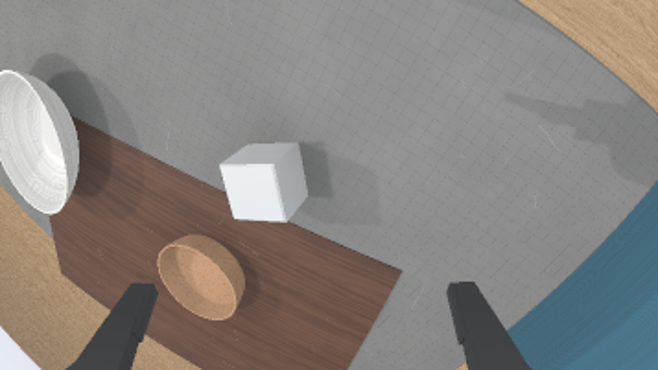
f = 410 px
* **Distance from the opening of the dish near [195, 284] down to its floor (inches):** 0.8
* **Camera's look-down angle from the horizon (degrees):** 57
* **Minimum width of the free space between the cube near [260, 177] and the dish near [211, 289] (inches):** 2.9
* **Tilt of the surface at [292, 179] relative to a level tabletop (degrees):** 90
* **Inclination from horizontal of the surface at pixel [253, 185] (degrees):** 0
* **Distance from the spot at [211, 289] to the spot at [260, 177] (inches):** 7.5
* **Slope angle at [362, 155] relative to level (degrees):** 0
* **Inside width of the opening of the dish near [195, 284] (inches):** 3.5
